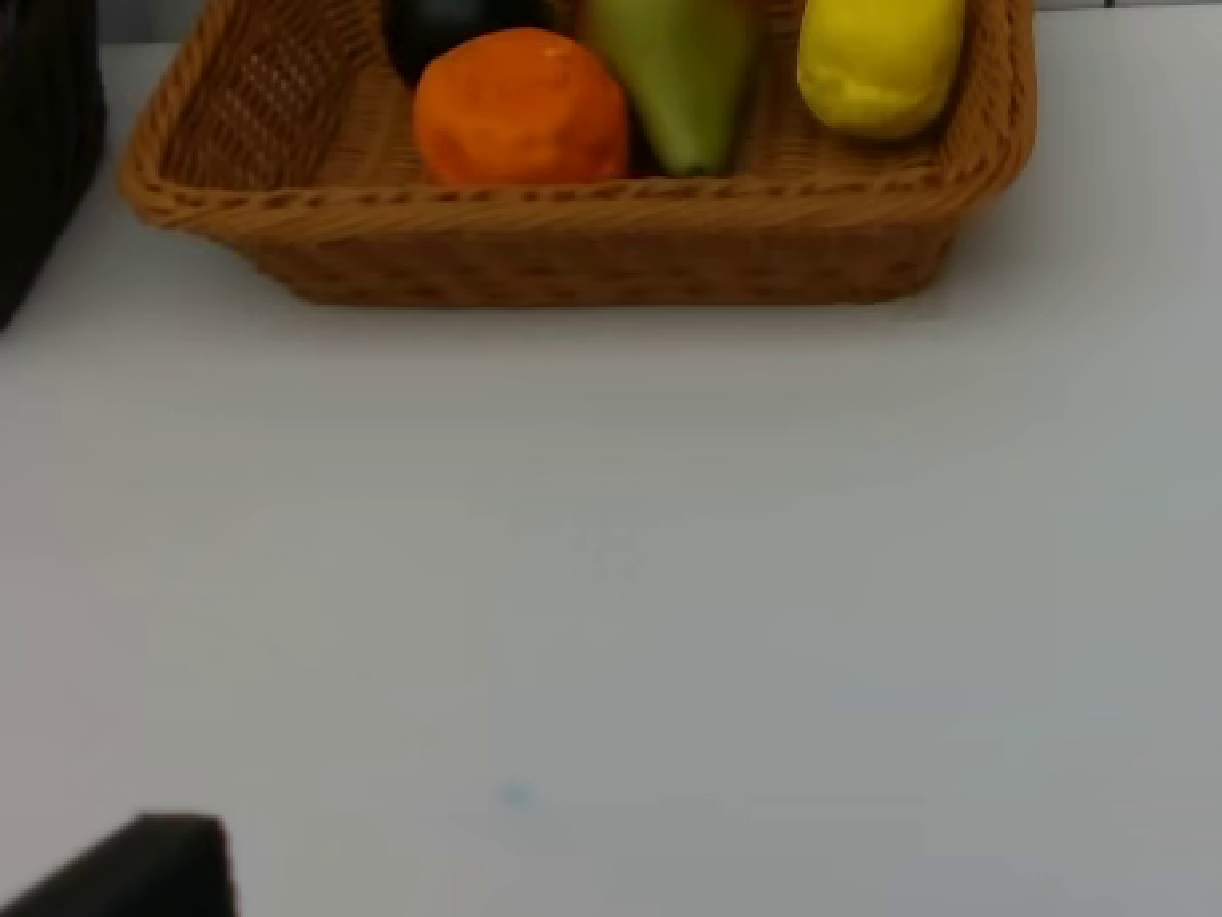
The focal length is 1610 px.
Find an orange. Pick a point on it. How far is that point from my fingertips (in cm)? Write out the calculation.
Where the fingertips would meet: pixel (888, 894), depth: about 12.0 cm
Orange: pixel (520, 108), depth: about 53.8 cm
Ahead = object depth - fingertip depth = 53.8 - 12.0 = 41.8 cm
Right of the fingertips: about -10.6 cm
Down from the fingertips: about -15.5 cm
Total distance = sqrt(ahead^2 + right^2 + down^2) = sqrt(41.8^2 + (-10.6)^2 + (-15.5)^2) = 45.8 cm
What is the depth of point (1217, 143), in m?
0.602
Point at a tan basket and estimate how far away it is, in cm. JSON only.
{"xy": [271, 148], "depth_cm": 59.2}
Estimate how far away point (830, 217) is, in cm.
48.9
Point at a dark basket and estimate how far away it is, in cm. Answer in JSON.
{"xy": [38, 49], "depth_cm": 55.1}
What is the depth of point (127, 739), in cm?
45.5
